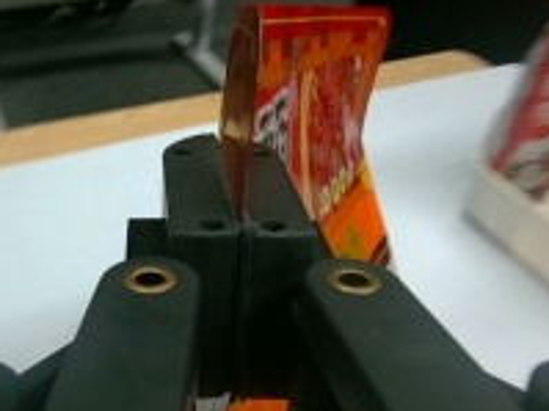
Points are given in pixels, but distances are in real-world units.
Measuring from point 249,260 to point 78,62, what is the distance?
2038mm

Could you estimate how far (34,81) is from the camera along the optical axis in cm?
179.8

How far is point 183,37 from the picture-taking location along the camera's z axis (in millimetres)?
2141

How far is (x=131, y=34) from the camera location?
7.132 ft

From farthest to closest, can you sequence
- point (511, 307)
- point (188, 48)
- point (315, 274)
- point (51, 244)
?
point (188, 48)
point (511, 307)
point (51, 244)
point (315, 274)

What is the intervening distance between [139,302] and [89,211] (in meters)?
0.37

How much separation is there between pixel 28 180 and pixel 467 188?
364mm

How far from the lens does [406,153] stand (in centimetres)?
57.0

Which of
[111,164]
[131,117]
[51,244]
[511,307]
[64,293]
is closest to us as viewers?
[64,293]

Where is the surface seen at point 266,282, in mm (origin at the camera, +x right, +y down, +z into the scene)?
(-1, 11, 87)

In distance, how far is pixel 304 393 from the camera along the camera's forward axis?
8.1 centimetres

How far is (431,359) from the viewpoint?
65 millimetres

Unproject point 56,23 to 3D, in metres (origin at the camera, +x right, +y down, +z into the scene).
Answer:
(-0.810, -0.680, 2.139)

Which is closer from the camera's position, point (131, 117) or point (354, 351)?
point (354, 351)

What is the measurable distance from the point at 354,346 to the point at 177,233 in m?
0.03

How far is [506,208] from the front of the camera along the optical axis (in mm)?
464

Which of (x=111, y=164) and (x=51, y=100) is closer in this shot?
(x=111, y=164)

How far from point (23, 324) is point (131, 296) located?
29.9cm

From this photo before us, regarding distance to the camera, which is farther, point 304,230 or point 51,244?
point 51,244

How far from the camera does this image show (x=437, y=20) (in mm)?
1600

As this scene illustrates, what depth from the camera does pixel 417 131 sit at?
60.9cm

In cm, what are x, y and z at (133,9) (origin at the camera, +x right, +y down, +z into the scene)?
(-56.3, -78.4, 234.6)
